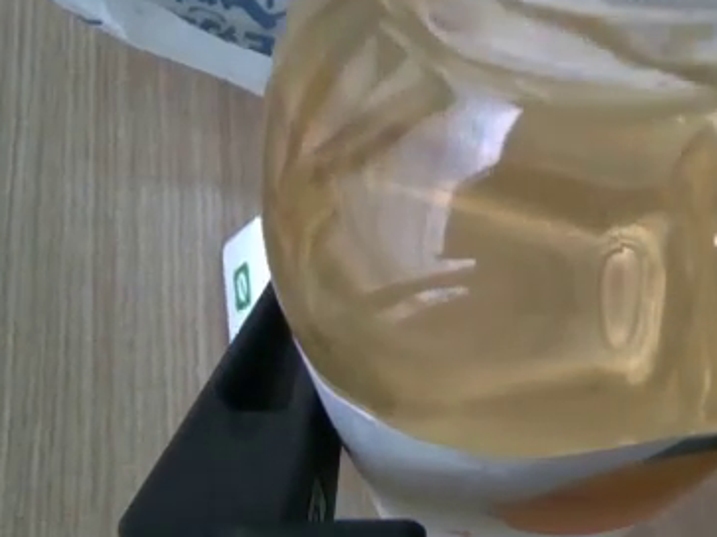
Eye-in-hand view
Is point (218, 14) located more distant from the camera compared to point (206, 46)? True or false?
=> true
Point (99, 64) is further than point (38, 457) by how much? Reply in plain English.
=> The distance from the camera to point (99, 64) exceeds that to point (38, 457) by 0.047m.
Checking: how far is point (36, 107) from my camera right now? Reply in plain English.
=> In this image, the depth of point (36, 107) is roughly 0.290m.
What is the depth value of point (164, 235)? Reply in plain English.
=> Point (164, 235) has a depth from the camera of 0.296m.
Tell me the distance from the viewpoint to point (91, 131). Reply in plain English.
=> The distance from the camera to point (91, 131) is 0.296m.
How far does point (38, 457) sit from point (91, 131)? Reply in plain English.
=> The 3D distance between point (91, 131) and point (38, 457) comes to 0.134m.
